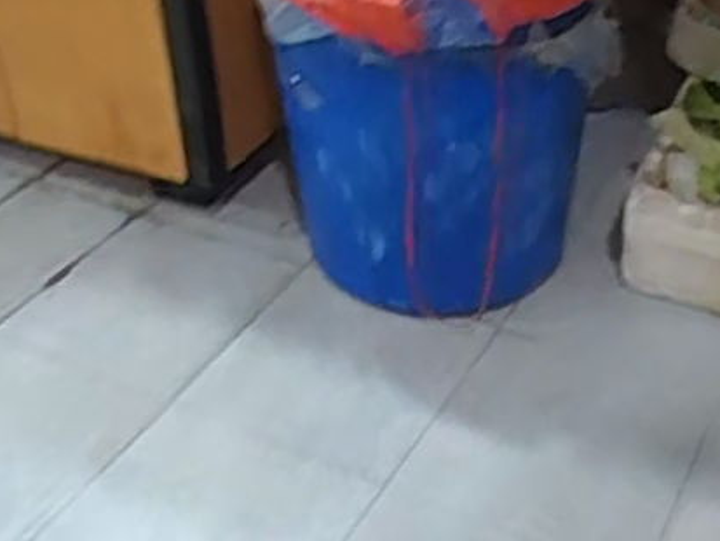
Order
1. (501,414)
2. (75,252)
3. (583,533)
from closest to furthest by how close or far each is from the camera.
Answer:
1. (583,533)
2. (501,414)
3. (75,252)

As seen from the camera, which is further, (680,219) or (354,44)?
(680,219)

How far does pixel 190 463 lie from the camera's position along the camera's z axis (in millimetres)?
1347

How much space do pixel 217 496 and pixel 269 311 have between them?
0.327 m

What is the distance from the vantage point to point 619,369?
55.77 inches

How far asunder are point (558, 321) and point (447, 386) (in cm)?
19.7

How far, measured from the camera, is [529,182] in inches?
55.10

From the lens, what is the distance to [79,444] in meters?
1.370

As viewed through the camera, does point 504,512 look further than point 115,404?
No

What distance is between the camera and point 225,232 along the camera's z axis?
1688mm

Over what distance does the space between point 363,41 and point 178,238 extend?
543mm

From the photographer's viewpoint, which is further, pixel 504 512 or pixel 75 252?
pixel 75 252

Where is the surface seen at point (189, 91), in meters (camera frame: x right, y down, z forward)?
(-0.241, -0.255, 1.633)

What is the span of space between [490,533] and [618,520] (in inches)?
5.51

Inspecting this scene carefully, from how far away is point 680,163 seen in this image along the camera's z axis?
1513mm

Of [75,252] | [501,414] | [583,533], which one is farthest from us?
[75,252]

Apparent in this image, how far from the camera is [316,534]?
4.068 feet

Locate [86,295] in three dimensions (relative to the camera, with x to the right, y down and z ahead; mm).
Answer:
(-360, 32, 1553)

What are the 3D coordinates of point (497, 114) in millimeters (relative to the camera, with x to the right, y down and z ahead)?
(154, -175, 1257)

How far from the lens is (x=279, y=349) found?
149.9 centimetres

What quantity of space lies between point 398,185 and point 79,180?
0.619m

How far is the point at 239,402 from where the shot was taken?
1419mm

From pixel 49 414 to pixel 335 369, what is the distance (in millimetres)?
342
